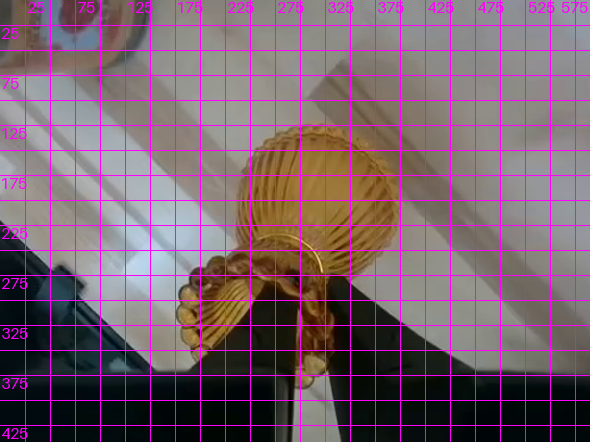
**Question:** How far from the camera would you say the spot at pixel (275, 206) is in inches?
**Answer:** About 5 inches

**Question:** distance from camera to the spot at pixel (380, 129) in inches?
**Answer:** About 7 inches

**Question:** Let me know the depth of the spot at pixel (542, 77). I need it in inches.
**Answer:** About 6 inches

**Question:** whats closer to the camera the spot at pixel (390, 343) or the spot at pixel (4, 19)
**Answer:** The spot at pixel (390, 343)

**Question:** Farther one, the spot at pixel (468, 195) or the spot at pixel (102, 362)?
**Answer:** The spot at pixel (102, 362)

